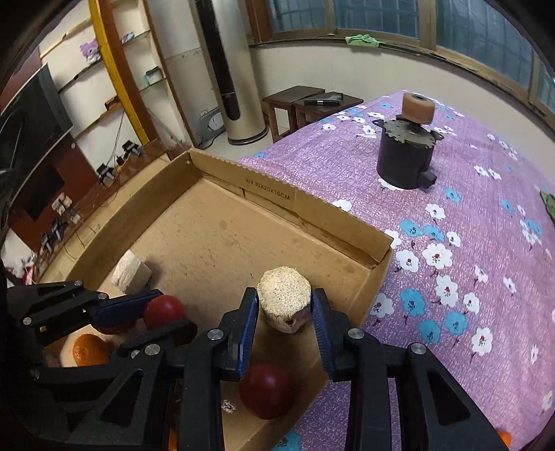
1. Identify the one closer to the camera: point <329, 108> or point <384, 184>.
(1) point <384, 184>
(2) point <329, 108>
(1)
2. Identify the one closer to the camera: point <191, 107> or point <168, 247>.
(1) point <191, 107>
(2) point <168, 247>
(2)
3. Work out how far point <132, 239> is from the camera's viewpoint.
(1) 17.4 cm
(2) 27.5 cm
(1)
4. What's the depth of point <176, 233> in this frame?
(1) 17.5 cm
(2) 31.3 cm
(1)
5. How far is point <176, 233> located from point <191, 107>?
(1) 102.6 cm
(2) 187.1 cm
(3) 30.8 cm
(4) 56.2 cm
(2)
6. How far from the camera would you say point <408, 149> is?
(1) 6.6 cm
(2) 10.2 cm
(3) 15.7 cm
(3)
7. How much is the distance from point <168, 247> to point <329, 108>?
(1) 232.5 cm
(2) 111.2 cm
(2)
